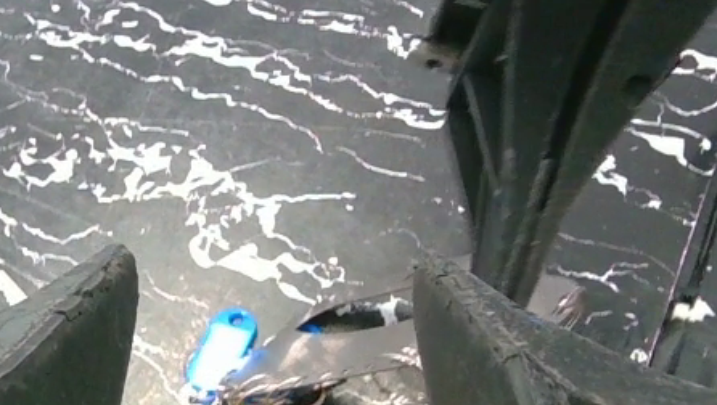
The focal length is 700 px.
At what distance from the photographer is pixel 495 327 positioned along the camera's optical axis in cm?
10.0

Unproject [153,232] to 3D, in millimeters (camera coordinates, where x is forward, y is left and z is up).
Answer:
(361, 109, -16)

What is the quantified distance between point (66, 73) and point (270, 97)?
5.67 inches

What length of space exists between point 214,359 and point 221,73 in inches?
8.11

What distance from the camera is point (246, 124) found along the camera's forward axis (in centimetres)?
41.1

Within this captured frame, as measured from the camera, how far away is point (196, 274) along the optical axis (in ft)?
1.13

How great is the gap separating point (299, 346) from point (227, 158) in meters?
0.15

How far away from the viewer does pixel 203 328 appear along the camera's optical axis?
0.32 m

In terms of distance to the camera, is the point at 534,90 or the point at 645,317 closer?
the point at 534,90

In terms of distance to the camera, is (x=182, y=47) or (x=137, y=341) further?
(x=182, y=47)

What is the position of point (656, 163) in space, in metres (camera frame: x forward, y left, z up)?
(0.390, -0.158, 0.022)

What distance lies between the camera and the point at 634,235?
1.177 ft

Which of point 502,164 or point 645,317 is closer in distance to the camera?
point 502,164

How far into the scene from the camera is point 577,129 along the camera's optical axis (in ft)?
0.65

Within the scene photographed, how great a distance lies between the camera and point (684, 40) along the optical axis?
0.18 m

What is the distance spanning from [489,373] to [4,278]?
314 mm

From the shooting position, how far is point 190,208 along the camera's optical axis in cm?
37.0

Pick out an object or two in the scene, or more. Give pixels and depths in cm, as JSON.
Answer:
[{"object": "blue-tagged key", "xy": [222, 347], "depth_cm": 31.2}]
